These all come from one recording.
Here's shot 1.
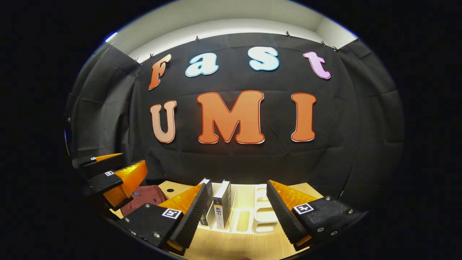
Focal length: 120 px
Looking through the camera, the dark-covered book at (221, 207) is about 31.6 cm away.
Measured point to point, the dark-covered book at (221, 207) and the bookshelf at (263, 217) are 17.2 cm apart.
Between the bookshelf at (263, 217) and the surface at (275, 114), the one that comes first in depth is the bookshelf at (263, 217).
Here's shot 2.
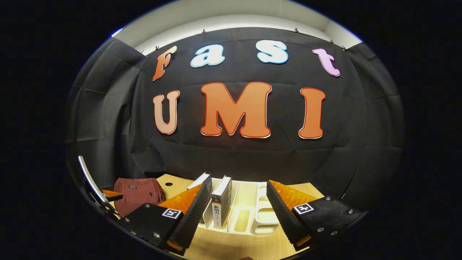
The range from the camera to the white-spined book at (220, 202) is 29.0 cm.
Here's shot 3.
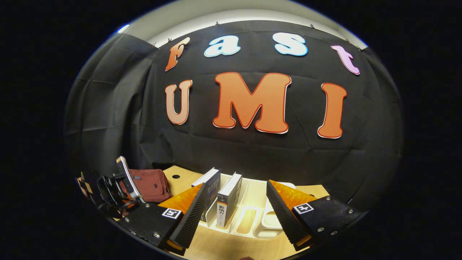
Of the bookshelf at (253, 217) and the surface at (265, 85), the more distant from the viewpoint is the surface at (265, 85).
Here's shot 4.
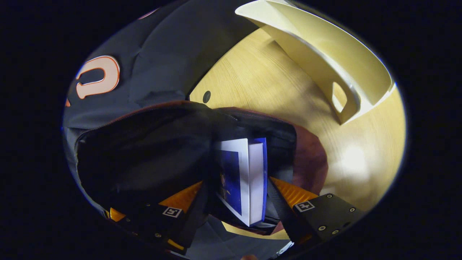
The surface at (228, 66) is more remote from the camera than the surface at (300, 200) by 31.1 cm.
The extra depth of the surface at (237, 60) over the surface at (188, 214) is 28.4 cm.
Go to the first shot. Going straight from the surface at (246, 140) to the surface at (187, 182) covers 58.8 cm.
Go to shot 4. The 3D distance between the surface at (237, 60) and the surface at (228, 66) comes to 4.9 cm.
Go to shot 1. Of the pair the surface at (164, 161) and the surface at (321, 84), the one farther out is the surface at (164, 161).
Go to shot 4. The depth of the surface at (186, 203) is 8.5 cm.
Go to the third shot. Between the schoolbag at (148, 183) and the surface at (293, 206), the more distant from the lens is the schoolbag at (148, 183).
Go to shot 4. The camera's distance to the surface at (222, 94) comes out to 40.4 cm.
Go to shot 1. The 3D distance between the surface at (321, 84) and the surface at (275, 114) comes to 42.9 cm.
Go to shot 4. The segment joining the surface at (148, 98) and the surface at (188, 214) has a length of 62.5 cm.
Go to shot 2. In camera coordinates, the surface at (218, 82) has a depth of 59.4 cm.
